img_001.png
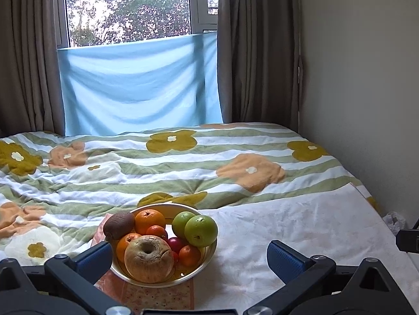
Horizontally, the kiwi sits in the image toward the left.
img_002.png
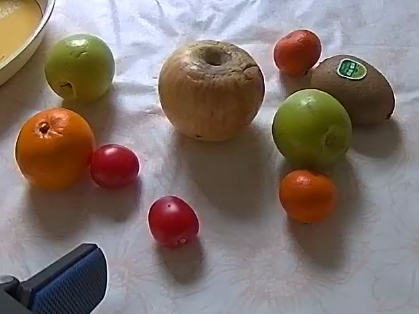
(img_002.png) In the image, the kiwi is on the right.
